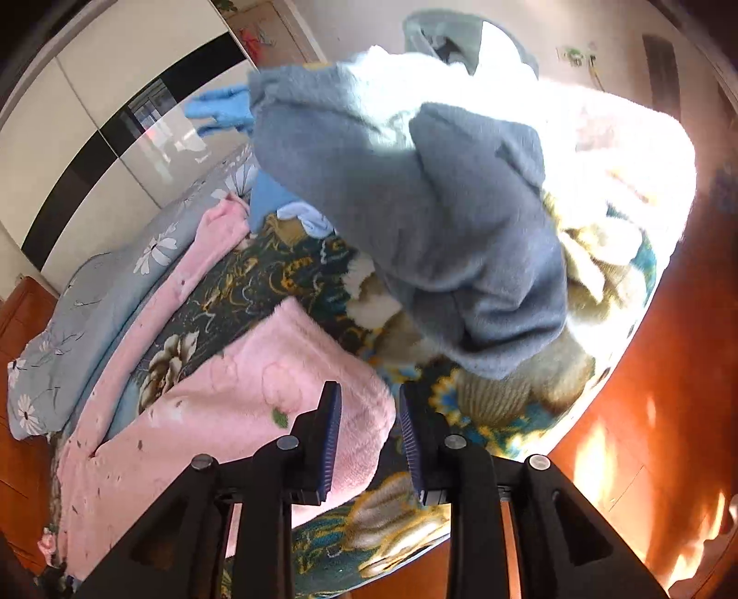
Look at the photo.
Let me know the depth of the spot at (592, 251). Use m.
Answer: Depth: 0.174 m.
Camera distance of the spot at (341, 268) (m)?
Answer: About 0.273 m.
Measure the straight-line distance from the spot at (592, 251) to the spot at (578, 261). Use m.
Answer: Straight line: 0.023 m.
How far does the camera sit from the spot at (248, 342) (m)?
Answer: Its depth is about 0.219 m.
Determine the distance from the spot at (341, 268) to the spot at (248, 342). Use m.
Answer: About 0.113 m apart.
